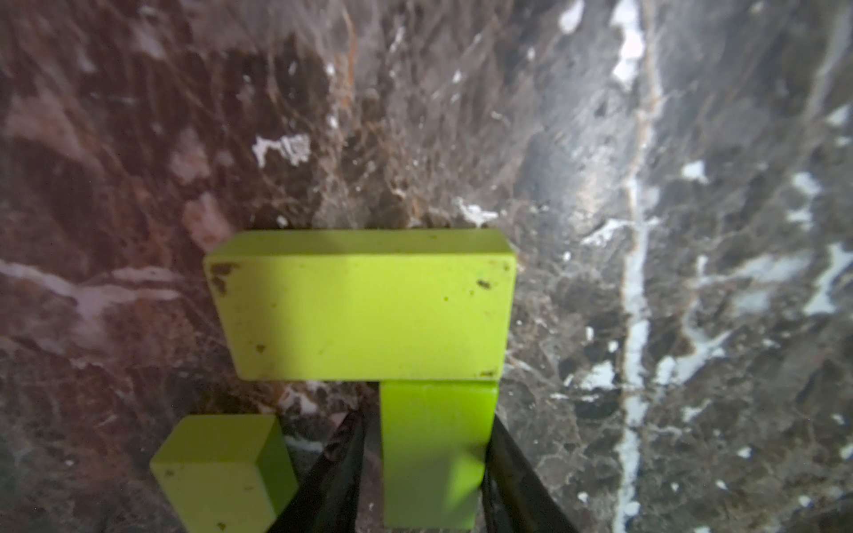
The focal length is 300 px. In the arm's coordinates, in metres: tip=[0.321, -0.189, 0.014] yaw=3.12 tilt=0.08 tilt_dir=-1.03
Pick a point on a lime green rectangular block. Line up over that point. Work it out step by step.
Lime green rectangular block: pixel (436, 417)
Spot straight below the gripper: (419, 427)
Offset right in the image ≈ 0.005 m
Offset up in the image ≈ 0.020 m
Image right, in the arm's axes = (cos(yaw), sin(yaw)) = (cos(3.12), sin(3.12)) = (-1.000, 0.022)
Image up, in the arm's axes = (-sin(yaw), cos(yaw)) = (-0.022, -1.000)
Move = offset right · image right + offset up · image up = 0.005 · (-1.000, 0.022) + 0.020 · (-0.022, -1.000) = (-0.005, -0.020) m
Goal = tip + move = (0.321, -0.189) + (-0.005, -0.020) = (0.316, -0.209) m
Length of the move = √((-0.005)² + (-0.020)²) = 0.021 m
Lined up before moving (within 0.02 m)? 0.021 ≥ 0.02, so no
